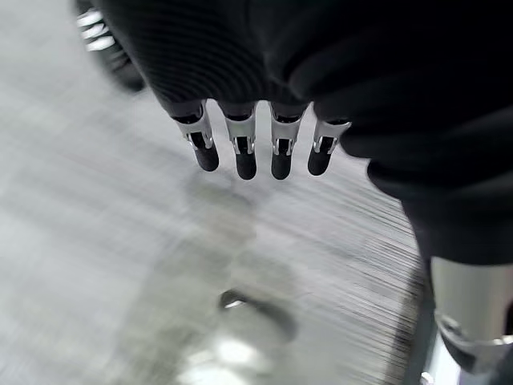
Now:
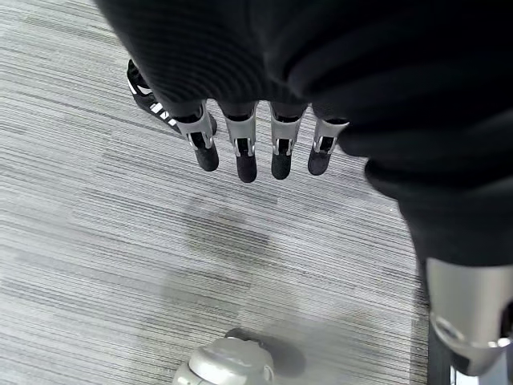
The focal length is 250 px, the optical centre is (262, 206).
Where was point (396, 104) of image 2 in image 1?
on the gripper
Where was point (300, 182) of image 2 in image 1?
hidden
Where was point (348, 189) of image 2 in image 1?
hidden
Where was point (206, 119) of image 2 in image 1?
on the gripper
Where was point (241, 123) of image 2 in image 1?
on the gripper
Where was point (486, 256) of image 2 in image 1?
on the gripper
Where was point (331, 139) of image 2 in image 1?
on the gripper
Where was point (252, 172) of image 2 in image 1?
on the gripper
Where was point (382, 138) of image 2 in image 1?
on the gripper
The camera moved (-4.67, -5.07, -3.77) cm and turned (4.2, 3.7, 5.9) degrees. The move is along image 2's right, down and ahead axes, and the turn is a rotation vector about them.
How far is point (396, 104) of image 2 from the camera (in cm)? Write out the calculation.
Match in image 1: it moves with the camera, so can't triangulate
Depth by eye: about 5.6 cm
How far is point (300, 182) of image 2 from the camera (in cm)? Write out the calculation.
Match in image 1: hidden, so can't triangulate
Depth by eye: about 48.3 cm
